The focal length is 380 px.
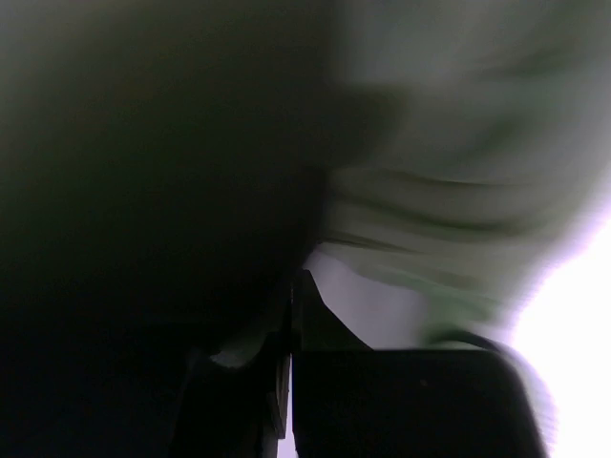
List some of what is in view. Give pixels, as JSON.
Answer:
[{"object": "green shell", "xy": [458, 143]}]

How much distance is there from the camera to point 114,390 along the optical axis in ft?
0.107

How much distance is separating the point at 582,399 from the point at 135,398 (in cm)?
15.0

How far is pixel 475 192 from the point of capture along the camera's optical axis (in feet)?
0.412

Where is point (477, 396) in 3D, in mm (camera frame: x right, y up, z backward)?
(14, -14, -32)

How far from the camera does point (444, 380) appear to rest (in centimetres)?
3.3

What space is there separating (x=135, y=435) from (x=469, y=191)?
121 mm

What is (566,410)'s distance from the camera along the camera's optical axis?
0.130 m

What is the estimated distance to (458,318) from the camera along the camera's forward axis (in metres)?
0.140

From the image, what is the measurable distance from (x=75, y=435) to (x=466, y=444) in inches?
1.24

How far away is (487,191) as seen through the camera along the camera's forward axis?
12.4 cm

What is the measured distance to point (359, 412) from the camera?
0.103 feet

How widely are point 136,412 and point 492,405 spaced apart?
0.097 feet

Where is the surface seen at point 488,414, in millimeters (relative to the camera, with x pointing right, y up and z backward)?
(15, -15, -31)

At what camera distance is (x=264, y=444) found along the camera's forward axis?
2.78 inches
